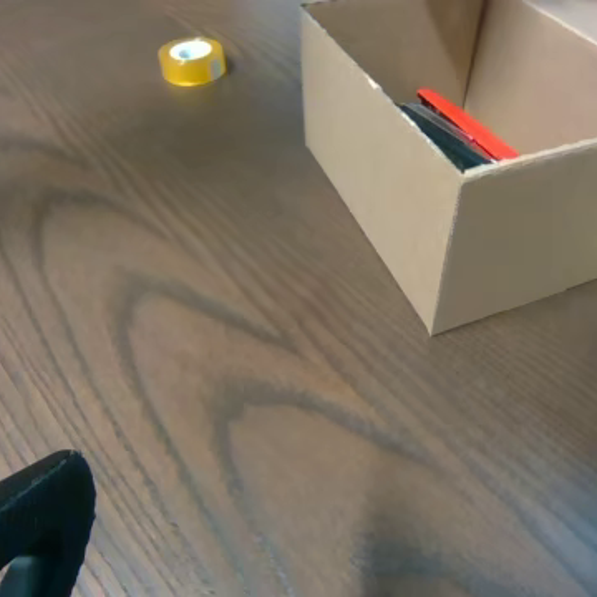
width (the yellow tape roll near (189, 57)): 0.053 m.
